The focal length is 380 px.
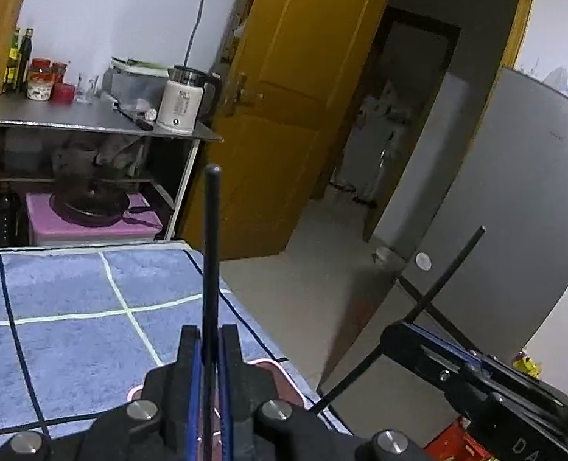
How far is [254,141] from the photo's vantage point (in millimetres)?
1697

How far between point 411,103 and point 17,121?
3.57 metres

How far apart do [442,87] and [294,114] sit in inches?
63.51

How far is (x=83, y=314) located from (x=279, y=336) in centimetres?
130.9

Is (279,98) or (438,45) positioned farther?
(438,45)

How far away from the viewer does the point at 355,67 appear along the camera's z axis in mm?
1878

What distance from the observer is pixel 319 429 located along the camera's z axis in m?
0.07

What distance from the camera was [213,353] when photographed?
0.11m

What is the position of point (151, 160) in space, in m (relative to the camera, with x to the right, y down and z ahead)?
(-0.631, -0.344, 1.705)

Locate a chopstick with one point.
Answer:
(210,259)

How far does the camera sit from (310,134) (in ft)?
6.35

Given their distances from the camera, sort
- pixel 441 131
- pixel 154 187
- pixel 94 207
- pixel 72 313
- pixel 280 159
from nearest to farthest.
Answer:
pixel 72 313 < pixel 94 207 < pixel 154 187 < pixel 280 159 < pixel 441 131

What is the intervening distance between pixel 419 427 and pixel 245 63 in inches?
60.73

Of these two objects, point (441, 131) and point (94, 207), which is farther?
point (441, 131)

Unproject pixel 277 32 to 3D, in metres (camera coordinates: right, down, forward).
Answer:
(0.008, -0.835, 1.434)

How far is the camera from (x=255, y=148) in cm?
172.6

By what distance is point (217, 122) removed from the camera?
4.895ft

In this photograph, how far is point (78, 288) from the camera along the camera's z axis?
0.48 m
